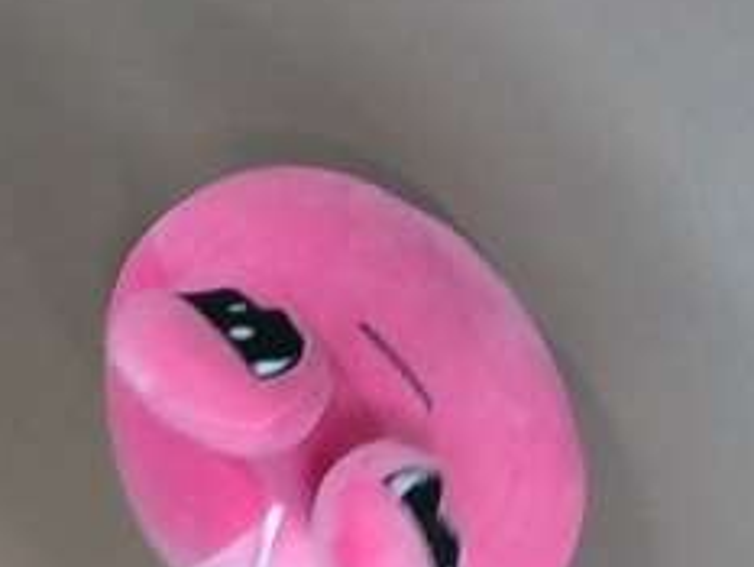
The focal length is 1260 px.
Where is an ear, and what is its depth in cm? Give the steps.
Position in the image: (224, 367)
Opposite edges: (119, 314), (318, 414)
Size in pixels = sqrt((318 - 119)**2 + (414 - 314)**2) = 223 px
Actual size ~ 6.1 cm
Depth = focal length * actual size / size in pixels = 1260 * 6.1 / 223 = 34.5 cm
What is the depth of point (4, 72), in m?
0.544
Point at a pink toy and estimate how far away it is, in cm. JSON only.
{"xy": [344, 442], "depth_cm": 36.9}
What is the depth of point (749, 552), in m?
0.480
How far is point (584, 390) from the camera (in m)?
0.492
